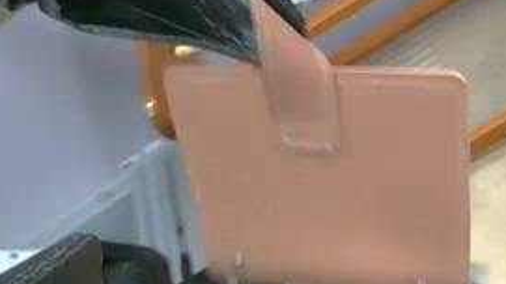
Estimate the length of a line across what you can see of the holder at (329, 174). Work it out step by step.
Actual size ≈ 9.9 cm
Opposite edges: (173, 126), (468, 160)
Apparent size = √((468 - 173)² + (160 - 126)²) = 297 px
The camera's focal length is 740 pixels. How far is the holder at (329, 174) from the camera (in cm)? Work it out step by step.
Distance from the camera = focal length · actual size / apparent size = 740 · 9.9 / 297 = 24.7 cm
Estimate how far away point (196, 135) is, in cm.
24.8
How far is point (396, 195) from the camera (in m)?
0.237
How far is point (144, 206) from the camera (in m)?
0.733
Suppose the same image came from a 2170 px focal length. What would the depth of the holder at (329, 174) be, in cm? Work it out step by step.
Distance from the camera = focal length · actual size / apparent size = 2170 · 9.9 / 297 = 72.3 cm
